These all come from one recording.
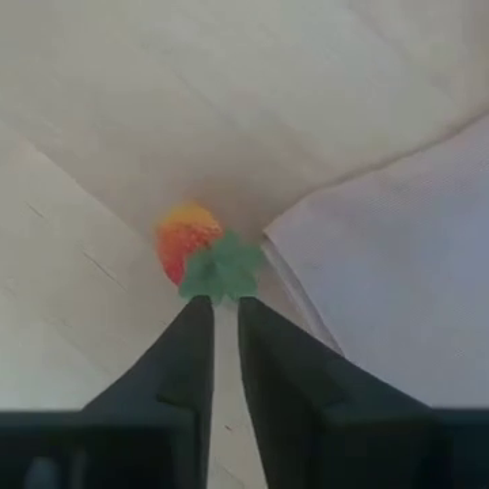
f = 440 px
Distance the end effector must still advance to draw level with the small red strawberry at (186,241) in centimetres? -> 3 centimetres
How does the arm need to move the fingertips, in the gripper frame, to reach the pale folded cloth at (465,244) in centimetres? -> Right: 7 centimetres; up: 1 centimetre; forward: 2 centimetres
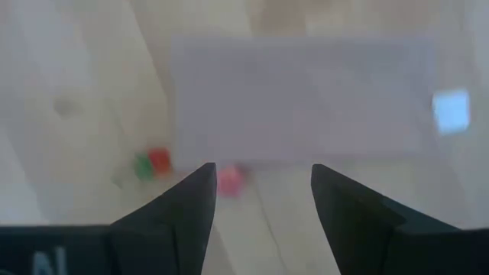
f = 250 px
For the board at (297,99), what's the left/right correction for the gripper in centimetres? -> Right: 4 centimetres
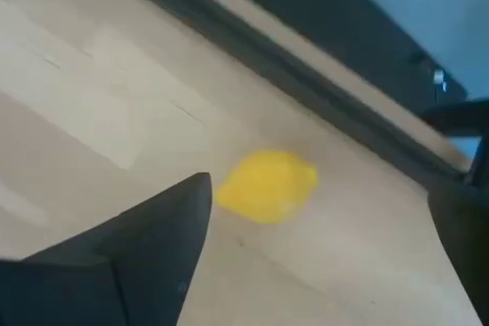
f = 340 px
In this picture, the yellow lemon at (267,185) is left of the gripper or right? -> Left
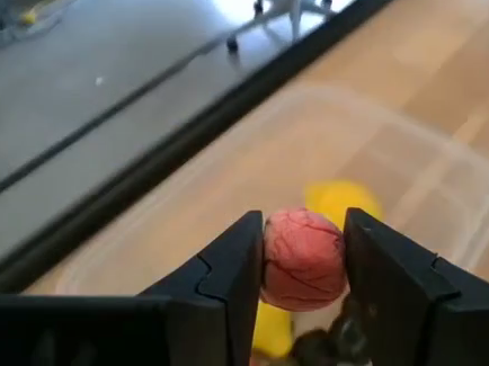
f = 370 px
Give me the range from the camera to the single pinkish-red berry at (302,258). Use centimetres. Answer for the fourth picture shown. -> 10 centimetres
